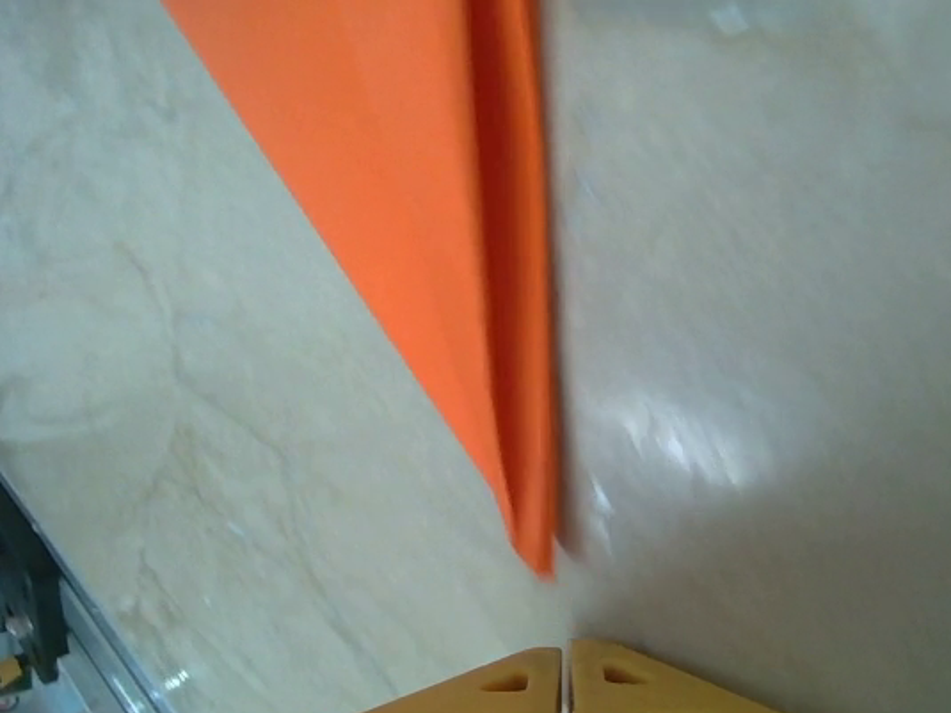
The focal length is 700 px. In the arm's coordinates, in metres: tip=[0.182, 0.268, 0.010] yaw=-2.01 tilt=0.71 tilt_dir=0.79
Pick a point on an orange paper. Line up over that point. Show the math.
Orange paper: pixel (393, 111)
Going straight down, the gripper lands at: (577, 669)
Gap right in the image ≈ -0.027 m
Gap up in the image ≈ 0.074 m
Image right, in the arm's axes = (cos(yaw), sin(yaw)) = (cos(-2.01), sin(-2.01)) = (-0.425, -0.905)
Image up, in the arm's axes = (-sin(yaw), cos(yaw)) = (0.905, -0.425)
Move = gap right * image right + gap up * image up = -0.027 * (-0.425, -0.905) + 0.074 * (0.905, -0.425) = (0.078, -0.007) m
Goal = tip + move = (0.182, 0.268) + (0.078, -0.007) = (0.260, 0.261) m
Distance to move = sqrt(0.078^2 + (-0.007)^2) = 0.078 m
Lined up before moving (within 0.02 m)? 0.078 >= 0.02, so no
